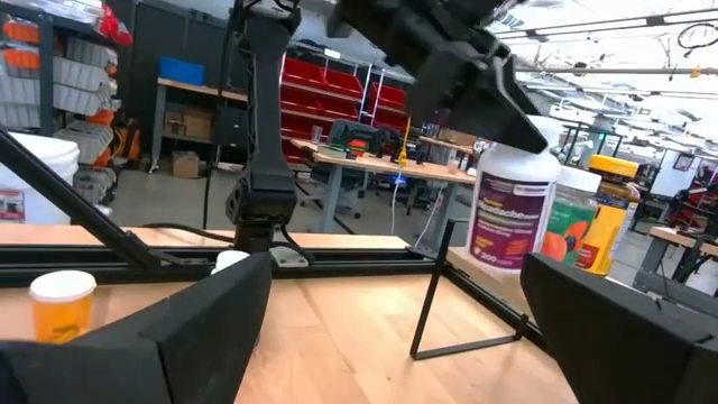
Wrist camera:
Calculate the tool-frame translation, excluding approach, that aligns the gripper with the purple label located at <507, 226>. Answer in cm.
12.6 centimetres to the right / 8.2 centimetres down
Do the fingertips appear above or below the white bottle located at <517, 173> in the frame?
below
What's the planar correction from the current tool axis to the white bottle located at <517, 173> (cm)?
12.8 centimetres to the right / 3.1 centimetres down
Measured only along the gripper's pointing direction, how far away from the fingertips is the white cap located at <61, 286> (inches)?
approx. 6.9 inches
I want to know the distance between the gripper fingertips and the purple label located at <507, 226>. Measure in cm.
approx. 26.2 centimetres
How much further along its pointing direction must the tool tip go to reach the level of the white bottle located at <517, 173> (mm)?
approx. 213 millimetres
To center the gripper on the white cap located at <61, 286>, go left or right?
left
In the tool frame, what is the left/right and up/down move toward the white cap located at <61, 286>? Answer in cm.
27.7 centimetres to the left / 12.5 centimetres down
